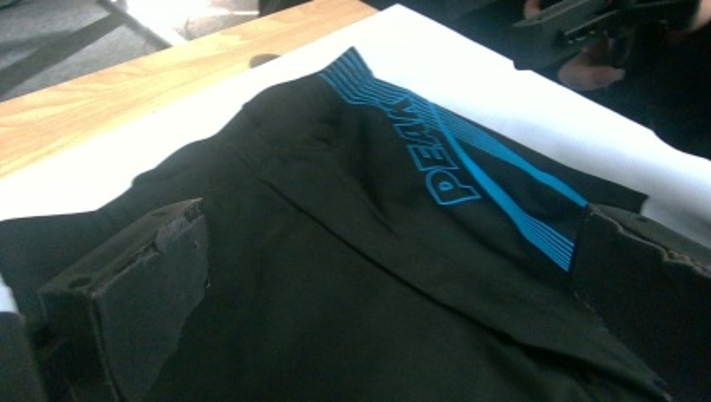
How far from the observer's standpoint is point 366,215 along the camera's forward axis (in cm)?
24.7

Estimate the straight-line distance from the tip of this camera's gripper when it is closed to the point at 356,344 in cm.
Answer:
10.4

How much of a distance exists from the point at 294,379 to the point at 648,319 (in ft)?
0.49

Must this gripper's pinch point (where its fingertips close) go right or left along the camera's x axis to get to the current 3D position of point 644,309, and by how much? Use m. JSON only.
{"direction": "right", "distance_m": 0.045}

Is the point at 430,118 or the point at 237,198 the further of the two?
the point at 430,118

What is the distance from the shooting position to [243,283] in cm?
19.8

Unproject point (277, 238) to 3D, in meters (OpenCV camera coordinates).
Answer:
(-0.047, 0.022, 0.219)

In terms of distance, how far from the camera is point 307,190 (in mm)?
246

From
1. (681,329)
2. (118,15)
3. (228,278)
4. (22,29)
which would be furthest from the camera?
(118,15)

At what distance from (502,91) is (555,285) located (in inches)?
10.19

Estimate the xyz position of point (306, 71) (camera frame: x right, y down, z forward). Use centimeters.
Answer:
(-5.0, -13.1, 36.5)

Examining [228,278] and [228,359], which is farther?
[228,278]

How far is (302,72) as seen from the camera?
1.187 feet

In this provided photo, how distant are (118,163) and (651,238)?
27.9 cm

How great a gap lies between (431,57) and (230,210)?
1.081 feet

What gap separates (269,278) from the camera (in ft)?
0.67

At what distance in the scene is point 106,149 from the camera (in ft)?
0.81

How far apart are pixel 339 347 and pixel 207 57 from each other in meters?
0.33

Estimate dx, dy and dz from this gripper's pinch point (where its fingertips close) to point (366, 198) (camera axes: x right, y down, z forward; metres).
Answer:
(-0.002, -0.010, 0.143)

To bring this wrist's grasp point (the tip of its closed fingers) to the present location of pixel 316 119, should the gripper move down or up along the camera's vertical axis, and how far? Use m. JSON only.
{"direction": "up", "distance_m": 0.073}

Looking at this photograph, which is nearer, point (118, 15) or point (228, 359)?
point (228, 359)

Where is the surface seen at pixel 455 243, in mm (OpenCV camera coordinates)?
(69, 29, 251)

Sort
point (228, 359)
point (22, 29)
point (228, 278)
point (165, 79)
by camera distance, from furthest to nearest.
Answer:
point (22, 29) > point (165, 79) > point (228, 278) > point (228, 359)

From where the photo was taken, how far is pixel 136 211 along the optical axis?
0.20 m

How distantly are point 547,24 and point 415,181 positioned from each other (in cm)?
14.1

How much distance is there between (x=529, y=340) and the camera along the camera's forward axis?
21.1 centimetres

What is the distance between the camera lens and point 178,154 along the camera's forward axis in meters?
0.24
